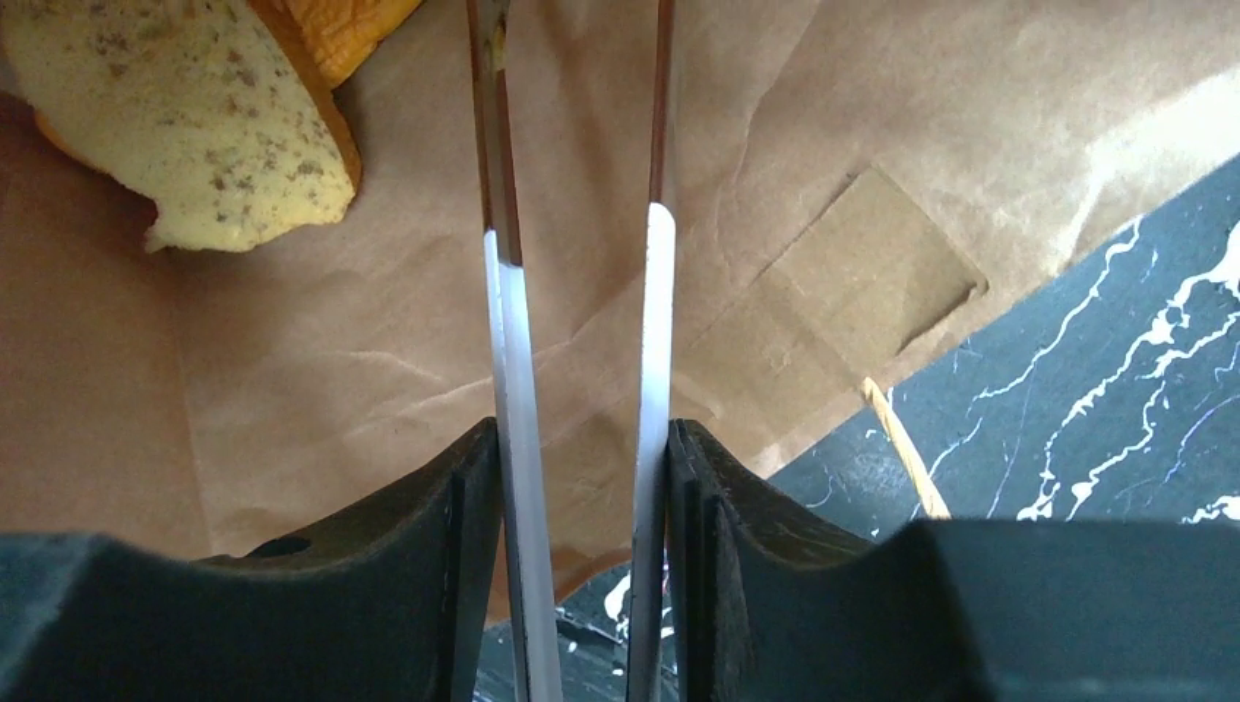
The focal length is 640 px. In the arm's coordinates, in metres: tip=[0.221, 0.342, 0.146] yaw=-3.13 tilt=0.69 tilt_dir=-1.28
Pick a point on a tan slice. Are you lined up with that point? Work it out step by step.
Tan slice: pixel (174, 87)
Where the gripper would land if lowered straight down: (663, 333)
Offset right in the image: about -0.145 m
Offset up in the image: about 0.090 m
Image right, in the arm's axes = (cos(yaw), sin(yaw)) = (cos(-3.13), sin(-3.13)) = (-1.000, -0.012)
Image up, in the arm's axes = (-sin(yaw), cos(yaw)) = (0.012, -1.000)
Move = offset right * image right + offset up * image up = -0.145 * (-1.000, -0.012) + 0.090 * (0.012, -1.000) = (0.146, -0.088) m
Goal = tip + move = (0.221, 0.342) + (0.146, -0.088) = (0.367, 0.254) m
Length of the move = sqrt(0.146^2 + (-0.088)^2) = 0.170 m
Lined up (within 0.02 m)? 0.170 >= 0.02, so no
